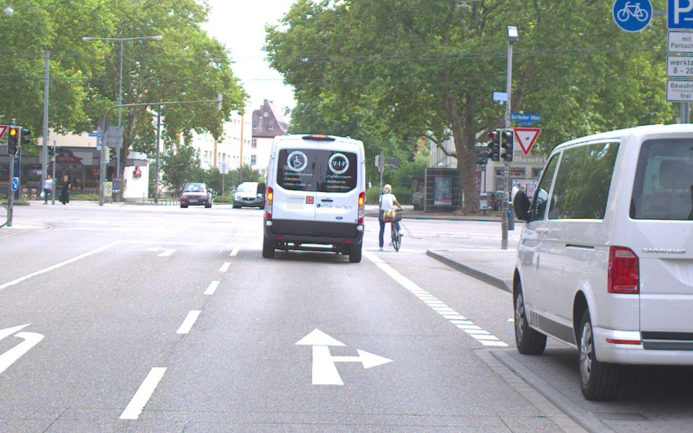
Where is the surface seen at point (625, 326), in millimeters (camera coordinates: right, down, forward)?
(1858, 727, 11416)

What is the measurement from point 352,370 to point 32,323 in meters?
5.33

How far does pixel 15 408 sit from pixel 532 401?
3651mm

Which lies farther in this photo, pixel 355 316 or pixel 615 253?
pixel 355 316

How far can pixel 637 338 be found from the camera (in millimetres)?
11398

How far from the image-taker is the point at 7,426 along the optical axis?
10.7 metres

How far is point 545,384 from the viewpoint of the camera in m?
13.5

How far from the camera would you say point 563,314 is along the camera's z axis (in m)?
13.9

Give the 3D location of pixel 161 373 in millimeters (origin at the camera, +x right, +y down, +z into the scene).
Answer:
(-1461, 1237, 13465)

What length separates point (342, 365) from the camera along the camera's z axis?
14.4m

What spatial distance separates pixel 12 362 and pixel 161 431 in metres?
3.98

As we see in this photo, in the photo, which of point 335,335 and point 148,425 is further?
point 335,335

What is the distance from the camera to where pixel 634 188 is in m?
11.5

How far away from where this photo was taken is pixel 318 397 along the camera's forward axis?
12245 mm

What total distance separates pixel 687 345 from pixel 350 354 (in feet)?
15.1

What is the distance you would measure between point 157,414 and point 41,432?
1.07 metres

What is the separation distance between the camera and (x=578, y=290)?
42.9ft

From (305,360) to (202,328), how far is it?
2.98 meters

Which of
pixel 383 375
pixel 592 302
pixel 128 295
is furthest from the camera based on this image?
pixel 128 295

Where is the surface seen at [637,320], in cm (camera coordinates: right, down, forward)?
(193, 69, 1137)

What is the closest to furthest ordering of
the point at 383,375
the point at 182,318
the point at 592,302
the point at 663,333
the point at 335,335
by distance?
the point at 663,333, the point at 592,302, the point at 383,375, the point at 335,335, the point at 182,318

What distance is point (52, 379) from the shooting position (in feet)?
43.1

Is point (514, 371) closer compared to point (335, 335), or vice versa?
point (514, 371)
